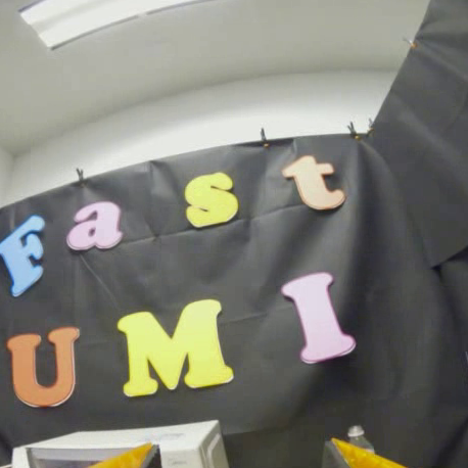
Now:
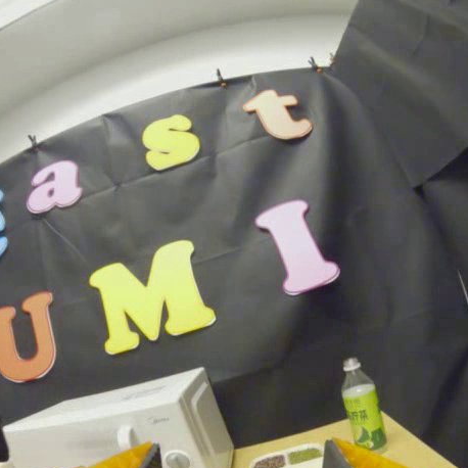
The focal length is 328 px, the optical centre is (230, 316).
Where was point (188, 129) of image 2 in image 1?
[229, 188]
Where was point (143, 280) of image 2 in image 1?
[169, 331]
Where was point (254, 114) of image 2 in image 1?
[292, 181]
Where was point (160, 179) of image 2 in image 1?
[197, 236]
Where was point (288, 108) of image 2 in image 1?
[324, 177]
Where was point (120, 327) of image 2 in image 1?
[140, 372]
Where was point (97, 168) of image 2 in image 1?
[139, 215]
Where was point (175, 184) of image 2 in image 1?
[210, 243]
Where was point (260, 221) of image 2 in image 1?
[286, 289]
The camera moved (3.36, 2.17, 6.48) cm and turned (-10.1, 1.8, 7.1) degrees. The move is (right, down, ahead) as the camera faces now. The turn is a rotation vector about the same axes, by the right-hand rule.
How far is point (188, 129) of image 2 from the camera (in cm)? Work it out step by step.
Same point in image 1: (229, 188)
Lens distortion: too large to triangulate
Estimated depth ~ 96.6 cm
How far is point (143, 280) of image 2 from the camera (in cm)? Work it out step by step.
Same point in image 1: (169, 331)
Lens distortion: too large to triangulate
Estimated depth ~ 93.7 cm
